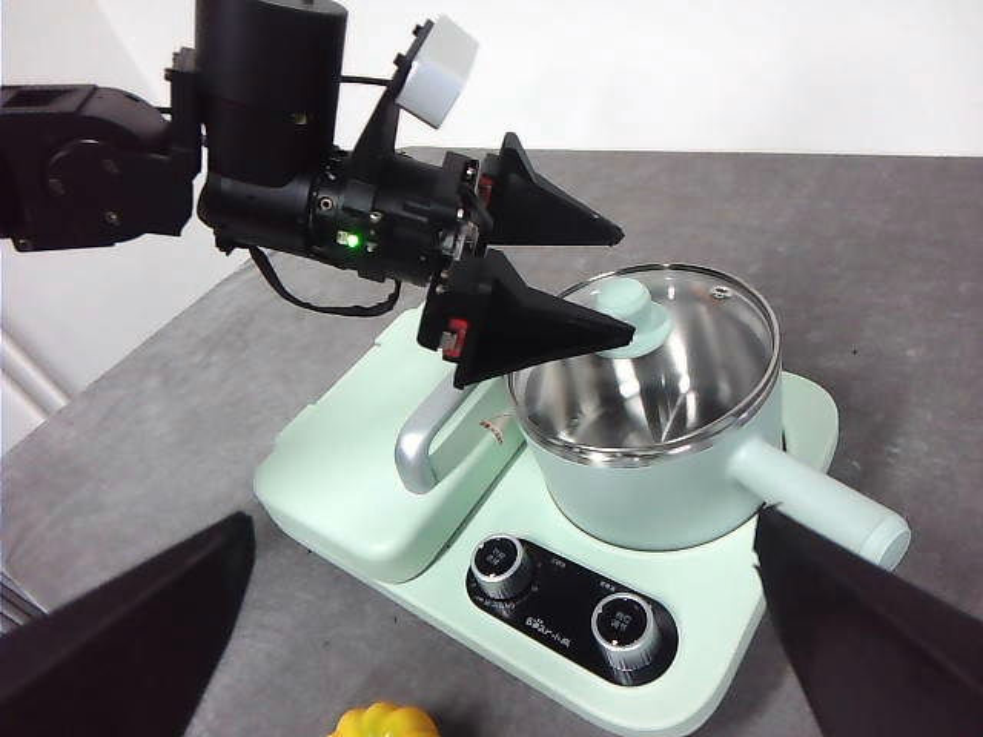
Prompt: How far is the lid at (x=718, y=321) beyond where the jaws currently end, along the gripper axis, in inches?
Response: Roughly 10.7 inches ahead of the tips.

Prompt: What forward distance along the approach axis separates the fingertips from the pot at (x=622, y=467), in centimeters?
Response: The pot at (x=622, y=467): 20.8 centimeters.

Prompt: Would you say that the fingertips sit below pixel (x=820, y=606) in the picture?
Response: No.

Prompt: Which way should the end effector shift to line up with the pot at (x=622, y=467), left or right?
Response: Right, as far as I can tell.

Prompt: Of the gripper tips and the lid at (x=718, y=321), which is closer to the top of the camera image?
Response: The lid at (x=718, y=321) is closer to the top edge than the gripper tips.

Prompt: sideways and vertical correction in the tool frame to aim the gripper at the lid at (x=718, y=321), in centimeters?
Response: Go 12.1 centimeters to the right and 4.7 centimeters down.

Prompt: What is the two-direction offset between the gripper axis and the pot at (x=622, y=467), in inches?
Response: The sideways and vertical offset from the gripper's axis to the pot at (x=622, y=467) is 2.4 inches to the right and 4.1 inches down.

